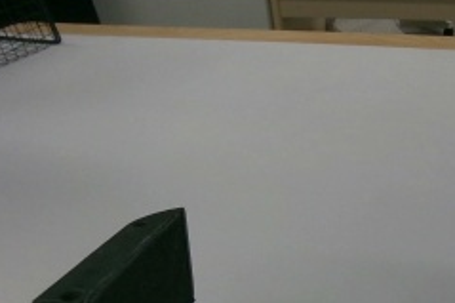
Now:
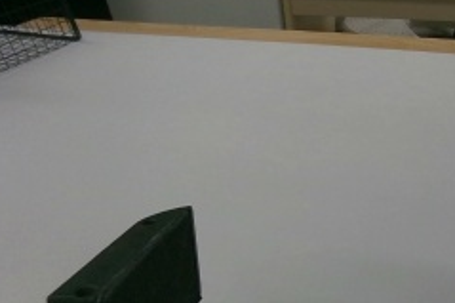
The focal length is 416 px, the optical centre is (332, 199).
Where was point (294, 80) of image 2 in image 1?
[273, 79]
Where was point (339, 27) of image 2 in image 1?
[329, 28]
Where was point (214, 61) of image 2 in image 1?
[194, 62]
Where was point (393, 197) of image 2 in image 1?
[366, 190]
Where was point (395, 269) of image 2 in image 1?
[365, 261]
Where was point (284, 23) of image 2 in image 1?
[273, 25]
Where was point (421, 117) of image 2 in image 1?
[398, 112]
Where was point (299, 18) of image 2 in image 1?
[288, 20]
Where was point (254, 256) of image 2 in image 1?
[225, 251]
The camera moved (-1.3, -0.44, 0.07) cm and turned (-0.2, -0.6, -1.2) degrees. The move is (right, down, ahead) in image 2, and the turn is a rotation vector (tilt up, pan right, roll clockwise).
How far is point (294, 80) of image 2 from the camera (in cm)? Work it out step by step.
In image 1: (273, 79)
Lens distortion: small
With the camera's turn undone = (273, 79) rotated by (0.2, 0.6, 1.2) degrees = (280, 76)
Shift in x = 280 - 294 = -14 px
Pixels from centre = 280 - 332 = -52 px
Depth = (focal length × move right - pixels from centre × move ahead) / shift = (416 × (-1.3) - (-52) × 0.07) / (-14) = (-540.8 - (-3.64)) / (-14) = -537.16 / (-14) = 38.4 cm
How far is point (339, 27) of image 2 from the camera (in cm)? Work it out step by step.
In image 1: (329, 28)
Lens distortion: small
With the camera's turn undone = (329, 28) rotated by (0.2, 0.6, 1.2) degrees = (337, 26)
Shift in x = 337 - 339 = -2 px, too small to triangulate
Depth ≈ 162.3 cm
